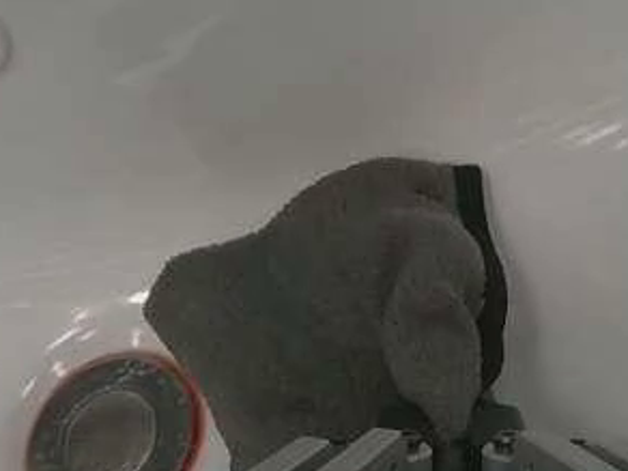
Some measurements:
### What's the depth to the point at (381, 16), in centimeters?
~24.1 centimeters

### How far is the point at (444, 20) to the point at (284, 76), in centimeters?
~5.1 centimeters

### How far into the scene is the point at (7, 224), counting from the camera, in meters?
~0.302 meters

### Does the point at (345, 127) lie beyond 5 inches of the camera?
yep

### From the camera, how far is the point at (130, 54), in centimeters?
~25.5 centimeters

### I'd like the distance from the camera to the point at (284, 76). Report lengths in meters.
~0.257 meters

